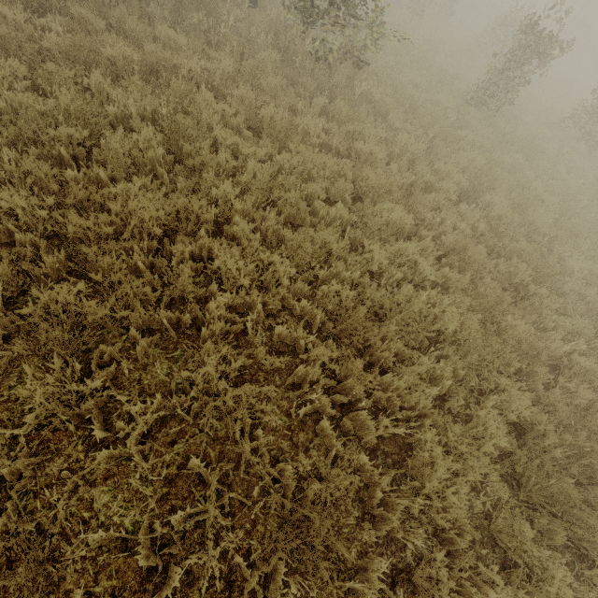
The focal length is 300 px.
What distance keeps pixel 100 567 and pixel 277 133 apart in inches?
248

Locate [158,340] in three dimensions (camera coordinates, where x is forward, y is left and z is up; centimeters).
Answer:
(324, 153, -45)

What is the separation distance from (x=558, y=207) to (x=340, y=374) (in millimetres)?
9159

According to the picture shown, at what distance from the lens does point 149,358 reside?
312cm

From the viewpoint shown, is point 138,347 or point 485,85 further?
point 485,85

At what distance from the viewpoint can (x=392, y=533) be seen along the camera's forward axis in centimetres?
286

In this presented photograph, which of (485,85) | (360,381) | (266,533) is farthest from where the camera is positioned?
(485,85)

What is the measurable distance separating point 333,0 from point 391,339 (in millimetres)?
8036

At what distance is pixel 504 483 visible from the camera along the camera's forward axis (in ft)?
11.7

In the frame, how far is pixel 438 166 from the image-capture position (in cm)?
668

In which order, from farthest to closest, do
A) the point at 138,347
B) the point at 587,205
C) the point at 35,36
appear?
the point at 587,205
the point at 35,36
the point at 138,347

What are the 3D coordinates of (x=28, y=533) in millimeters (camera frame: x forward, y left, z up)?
(2193, 1984, -1717)

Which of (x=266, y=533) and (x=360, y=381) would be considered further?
(x=360, y=381)

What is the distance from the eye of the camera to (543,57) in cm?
976

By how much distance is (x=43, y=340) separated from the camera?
2543mm

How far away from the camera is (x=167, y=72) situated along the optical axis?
5.76 m

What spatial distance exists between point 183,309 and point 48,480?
1862 millimetres

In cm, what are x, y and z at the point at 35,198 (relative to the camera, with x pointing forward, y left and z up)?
(320, 282, 108)

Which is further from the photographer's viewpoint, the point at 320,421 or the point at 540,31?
the point at 540,31

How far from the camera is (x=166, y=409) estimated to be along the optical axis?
9.14 ft

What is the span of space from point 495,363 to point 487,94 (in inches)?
424

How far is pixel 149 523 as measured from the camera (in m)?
2.42

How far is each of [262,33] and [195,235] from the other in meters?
6.74
